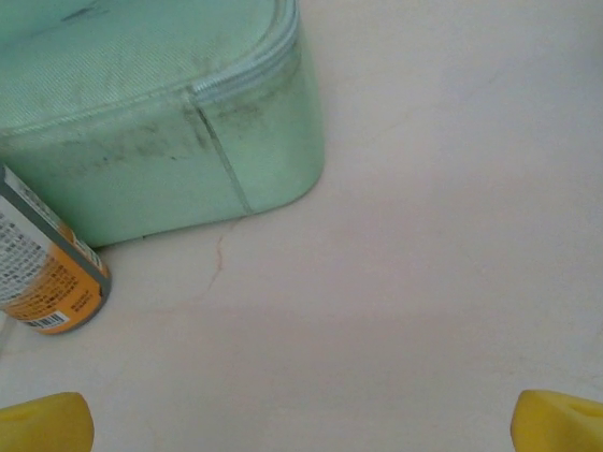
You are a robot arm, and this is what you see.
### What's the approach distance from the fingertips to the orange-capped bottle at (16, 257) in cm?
9.7 cm

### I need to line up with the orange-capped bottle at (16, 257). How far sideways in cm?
12.5 cm left

